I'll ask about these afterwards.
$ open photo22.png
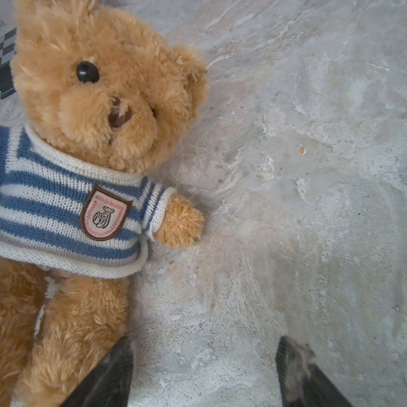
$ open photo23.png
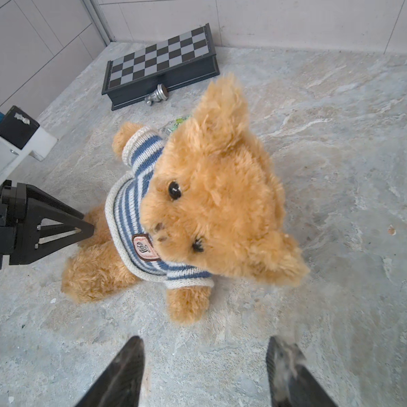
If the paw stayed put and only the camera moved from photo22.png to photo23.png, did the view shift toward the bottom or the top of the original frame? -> The top.
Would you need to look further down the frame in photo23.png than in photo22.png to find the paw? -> Yes.
